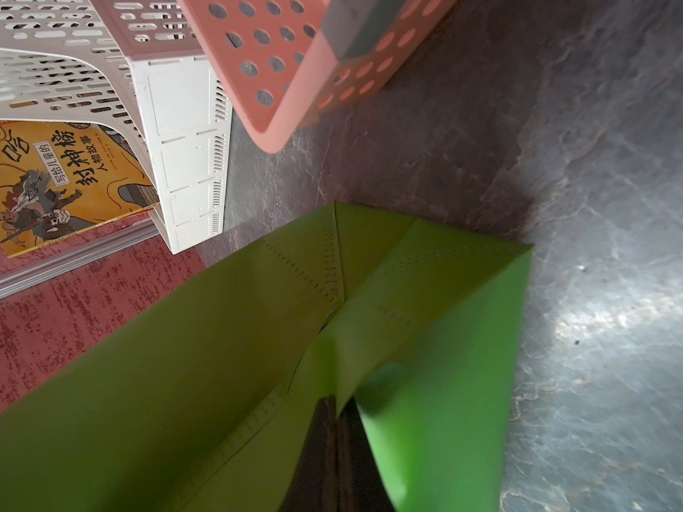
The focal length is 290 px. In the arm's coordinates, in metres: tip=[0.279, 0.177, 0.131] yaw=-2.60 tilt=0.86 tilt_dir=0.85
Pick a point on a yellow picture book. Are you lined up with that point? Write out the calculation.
Yellow picture book: at (57, 178)
Where the gripper would land, going straight down: (499, 248)
Offset right in the image: about -0.402 m
Offset up in the image: about -0.052 m, after correcting for the viewing angle (in raw pixels, the point is above the landing spot)
Image right, in the arm's axes = (cos(yaw), sin(yaw)) = (cos(-2.60), sin(-2.60)) = (-0.857, -0.516)
Image up, in the arm's axes = (-sin(yaw), cos(yaw)) = (0.516, -0.857)
Move = offset right * image right + offset up * image up = -0.402 * (-0.857, -0.516) + (-0.052) * (0.516, -0.857) = (0.318, 0.252) m
Goal = tip + move = (0.279, 0.177) + (0.318, 0.252) = (0.597, 0.429) m
Length of the move = sqrt(0.318^2 + 0.252^2) = 0.406 m
Lined up (within 0.02 m)? 0.406 >= 0.02, so no
